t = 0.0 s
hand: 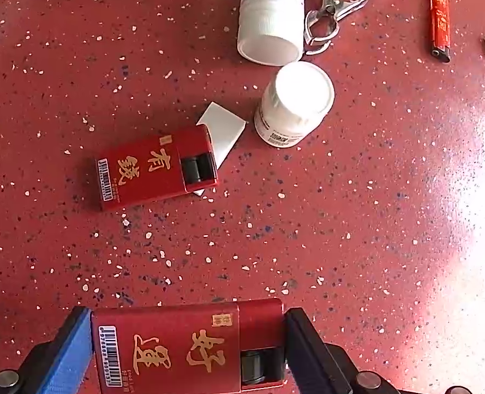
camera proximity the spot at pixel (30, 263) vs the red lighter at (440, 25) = spot at pixel (30, 263)
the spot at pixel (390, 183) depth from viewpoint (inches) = 8.2
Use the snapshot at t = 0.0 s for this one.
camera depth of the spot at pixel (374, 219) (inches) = 8.1
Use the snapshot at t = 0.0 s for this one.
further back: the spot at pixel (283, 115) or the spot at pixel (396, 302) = spot at pixel (396, 302)
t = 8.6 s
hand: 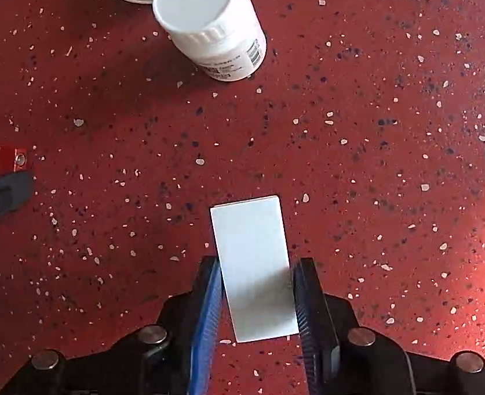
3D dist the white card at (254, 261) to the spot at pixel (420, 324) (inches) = 3.5
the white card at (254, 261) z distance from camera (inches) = 4.6
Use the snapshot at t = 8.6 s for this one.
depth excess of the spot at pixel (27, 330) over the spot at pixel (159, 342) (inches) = 4.3
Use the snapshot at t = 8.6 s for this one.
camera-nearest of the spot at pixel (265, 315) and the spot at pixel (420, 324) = spot at pixel (265, 315)
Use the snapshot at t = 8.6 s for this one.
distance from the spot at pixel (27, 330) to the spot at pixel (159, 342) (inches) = 6.6
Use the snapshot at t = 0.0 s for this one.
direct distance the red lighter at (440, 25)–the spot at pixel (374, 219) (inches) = 7.0
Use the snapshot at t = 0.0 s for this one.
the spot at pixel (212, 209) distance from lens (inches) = 7.6
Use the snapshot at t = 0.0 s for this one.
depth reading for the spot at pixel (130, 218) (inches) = 7.3
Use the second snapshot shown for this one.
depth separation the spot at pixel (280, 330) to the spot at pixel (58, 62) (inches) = 1.9
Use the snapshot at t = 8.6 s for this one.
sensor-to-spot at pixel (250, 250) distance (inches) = 4.6
